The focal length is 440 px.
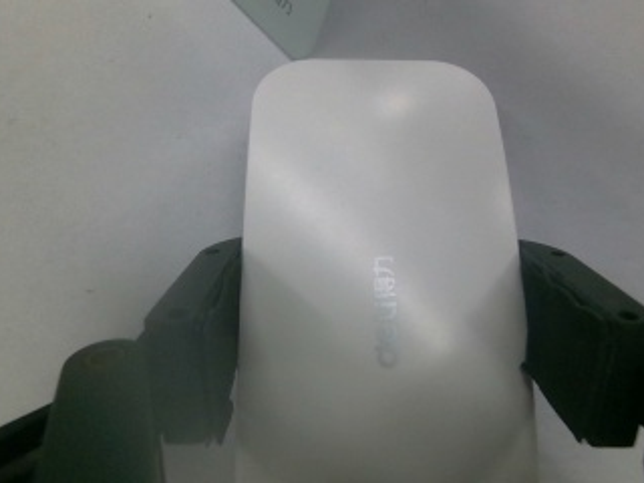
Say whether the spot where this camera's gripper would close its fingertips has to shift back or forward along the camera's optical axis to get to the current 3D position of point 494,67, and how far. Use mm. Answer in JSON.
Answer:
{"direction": "forward", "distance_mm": 23}

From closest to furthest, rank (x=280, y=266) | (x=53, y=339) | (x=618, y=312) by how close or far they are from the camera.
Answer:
1. (x=618, y=312)
2. (x=280, y=266)
3. (x=53, y=339)

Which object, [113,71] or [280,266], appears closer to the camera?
[280,266]

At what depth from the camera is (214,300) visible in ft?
0.25

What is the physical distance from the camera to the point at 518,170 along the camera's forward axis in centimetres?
12.6

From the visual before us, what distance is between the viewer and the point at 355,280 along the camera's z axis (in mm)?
86

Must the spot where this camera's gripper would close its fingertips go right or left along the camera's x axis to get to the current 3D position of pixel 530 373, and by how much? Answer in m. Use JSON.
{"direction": "right", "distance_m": 0.028}

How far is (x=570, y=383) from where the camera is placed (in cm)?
7.3

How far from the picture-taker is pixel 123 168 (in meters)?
0.13

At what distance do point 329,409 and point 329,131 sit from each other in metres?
0.06

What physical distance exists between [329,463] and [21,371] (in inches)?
3.39

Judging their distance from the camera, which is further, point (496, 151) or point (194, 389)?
point (496, 151)

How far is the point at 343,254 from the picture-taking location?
8.8cm

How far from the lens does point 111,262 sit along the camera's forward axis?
0.12 meters

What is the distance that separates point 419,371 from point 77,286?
9.2 centimetres

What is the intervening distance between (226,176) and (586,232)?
0.10 metres

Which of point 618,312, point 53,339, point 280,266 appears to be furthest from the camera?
point 53,339

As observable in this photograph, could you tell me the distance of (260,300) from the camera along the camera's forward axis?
0.284ft

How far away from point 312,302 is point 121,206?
69 millimetres

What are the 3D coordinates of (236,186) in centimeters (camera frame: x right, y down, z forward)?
(-2.4, -1.6, 12.4)

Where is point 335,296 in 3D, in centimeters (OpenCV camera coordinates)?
(0.3, 1.1, 8.6)

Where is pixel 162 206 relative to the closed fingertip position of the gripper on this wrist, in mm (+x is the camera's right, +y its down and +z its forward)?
(-58, -18, 11)

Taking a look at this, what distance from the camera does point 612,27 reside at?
139 mm

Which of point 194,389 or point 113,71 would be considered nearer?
point 194,389

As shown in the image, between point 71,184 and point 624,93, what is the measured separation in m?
0.17

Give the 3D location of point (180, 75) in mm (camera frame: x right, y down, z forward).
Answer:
(-43, -50, 133)

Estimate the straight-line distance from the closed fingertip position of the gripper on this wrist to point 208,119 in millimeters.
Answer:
67
